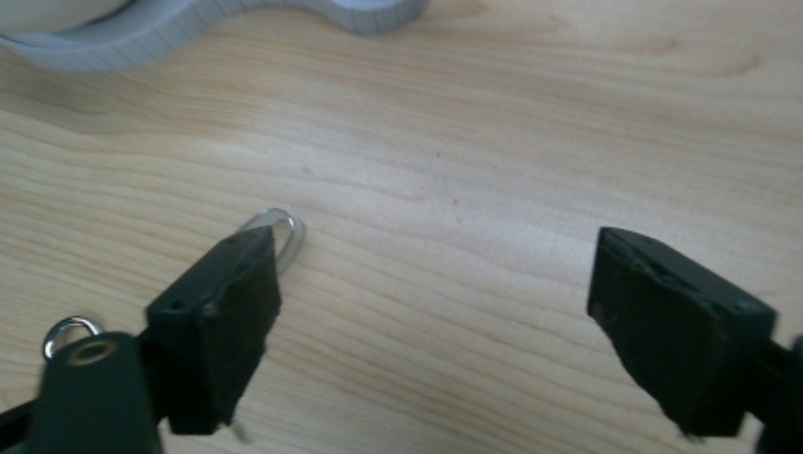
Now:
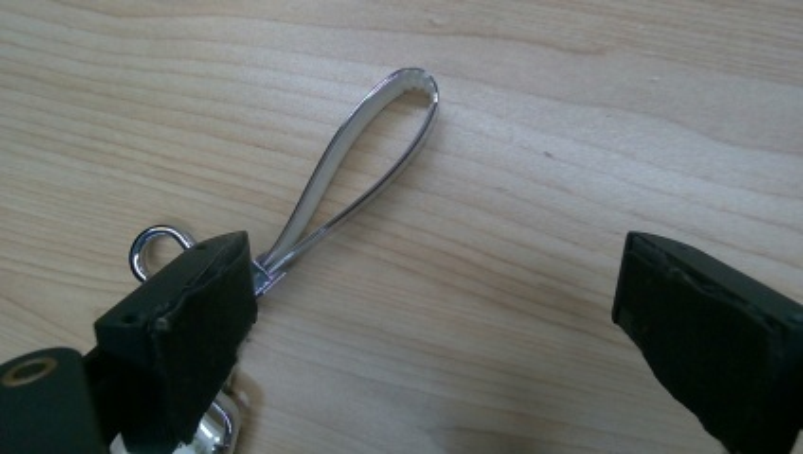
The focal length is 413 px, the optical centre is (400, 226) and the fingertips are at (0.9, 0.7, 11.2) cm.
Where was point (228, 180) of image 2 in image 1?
[139, 281]
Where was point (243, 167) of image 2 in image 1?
[152, 271]
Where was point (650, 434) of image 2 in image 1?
out of view
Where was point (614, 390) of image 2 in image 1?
out of view
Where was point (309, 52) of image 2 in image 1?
[213, 186]
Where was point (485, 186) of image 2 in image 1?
[353, 287]
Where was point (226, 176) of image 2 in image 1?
[138, 278]
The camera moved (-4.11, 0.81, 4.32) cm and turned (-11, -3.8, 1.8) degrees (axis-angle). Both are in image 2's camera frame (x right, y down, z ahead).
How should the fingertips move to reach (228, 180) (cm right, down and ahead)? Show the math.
Same point in image 1: (139, 281)
Lens distortion: small
With the camera's turn undone = (139, 281) rotated by (11, 3.8, -1.8) degrees = (178, 208)
Disparity in x = 178 - 228 = -50 px
Pixels from centre = 178 - 400 = -222 px
Depth = (focal length * move right - pixels from centre * move ahead) / disparity = (413 * (-4.11) - (-222) * 4.32) / (-50) = (-1697.43 - (-959.04)) / (-50) = -738.39 / (-50) = 14.8 cm
Right of the camera = (x - centre x) * depth / focal length = (228 - 400) * 14.8 / 413 = -6.2 cm
Down from the camera = (y - centre y) * depth / focal length = (180 - 226) * 14.8 / 413 = -1.6 cm
From the fingertips = (right, down, depth) - fingertips = (-6.2, -1.6, 14.8) - (0.9, 0.7, 11.2) = (-7.1, -2.3, 3.6) cm
Between the fingers? no
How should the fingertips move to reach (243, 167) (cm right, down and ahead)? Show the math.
Same point in image 1: (152, 271)
Lens distortion: small
With the camera's turn undone = (152, 271) rotated by (11, 3.8, -1.8) degrees = (189, 198)
Disparity in x = 189 - 243 = -54 px
Pixels from centre = 189 - 400 = -211 px
Depth = (focal length * move right - pixels from centre * move ahead) / disparity = (413 * (-4.11) - (-211) * 4.32) / (-54) = (-1697.43 - (-911.52)) / (-54) = -785.91 / (-54) = 14.6 cm
Right of the camera = (x - centre x) * depth / focal length = (243 - 400) * 14.6 / 413 = -5.6 cm
Down from the camera = (y - centre y) * depth / focal length = (167 - 226) * 14.6 / 413 = -2.1 cm
From the fingertips = (right, down, depth) - fingertips = (-5.6, -2.1, 14.6) - (0.9, 0.7, 11.2) = (-6.5, -2.8, 3.4) cm
Between the fingers? no
